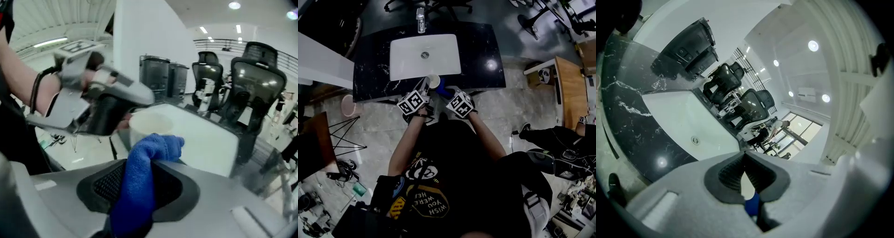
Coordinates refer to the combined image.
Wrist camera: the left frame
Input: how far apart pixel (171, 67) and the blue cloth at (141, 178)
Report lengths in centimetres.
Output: 204.4 centimetres
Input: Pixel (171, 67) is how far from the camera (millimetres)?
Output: 1658 millimetres
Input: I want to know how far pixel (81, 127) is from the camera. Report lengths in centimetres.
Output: 10.6 centimetres
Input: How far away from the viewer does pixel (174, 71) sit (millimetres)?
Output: 1672 millimetres
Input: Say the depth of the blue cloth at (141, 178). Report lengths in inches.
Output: 3.2 inches
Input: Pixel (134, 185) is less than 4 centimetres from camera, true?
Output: no
